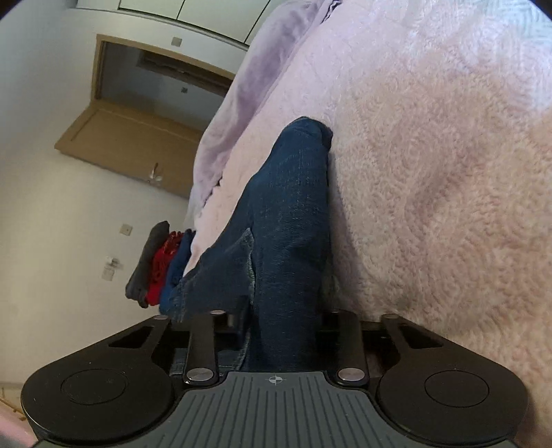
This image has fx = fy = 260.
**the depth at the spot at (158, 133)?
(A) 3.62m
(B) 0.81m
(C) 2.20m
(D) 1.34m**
(C)

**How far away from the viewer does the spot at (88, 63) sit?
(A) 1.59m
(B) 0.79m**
(A)

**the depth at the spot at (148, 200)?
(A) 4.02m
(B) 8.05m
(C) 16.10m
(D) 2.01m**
(D)

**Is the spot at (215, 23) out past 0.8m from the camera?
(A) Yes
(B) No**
(A)

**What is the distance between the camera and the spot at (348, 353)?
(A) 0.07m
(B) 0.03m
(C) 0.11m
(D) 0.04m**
(A)

